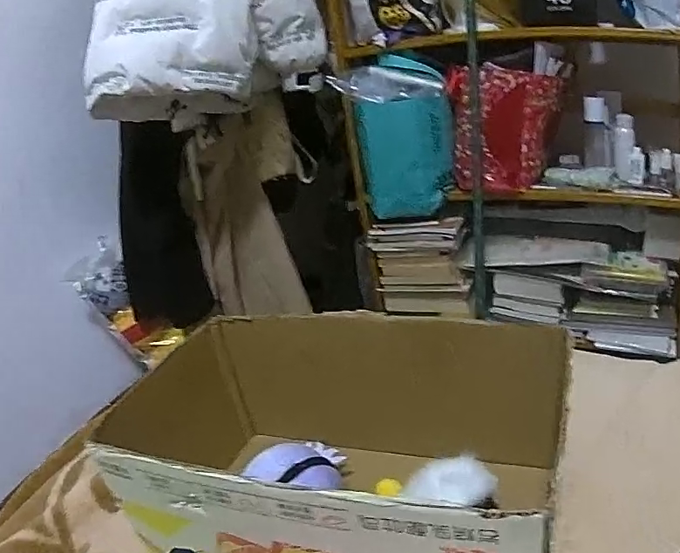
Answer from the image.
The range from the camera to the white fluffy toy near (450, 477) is 26.1 centimeters.
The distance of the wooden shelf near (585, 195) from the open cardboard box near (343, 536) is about 90.6 centimeters.
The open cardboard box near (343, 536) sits 20.4 centimeters from the camera.
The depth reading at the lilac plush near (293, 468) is 29.7 centimeters.
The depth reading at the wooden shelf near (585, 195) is 93.9 centimeters.
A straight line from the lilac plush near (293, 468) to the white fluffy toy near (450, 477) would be 9.3 centimeters long.
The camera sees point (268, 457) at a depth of 31.1 centimeters.
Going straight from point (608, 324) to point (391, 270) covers 47.8 centimeters.
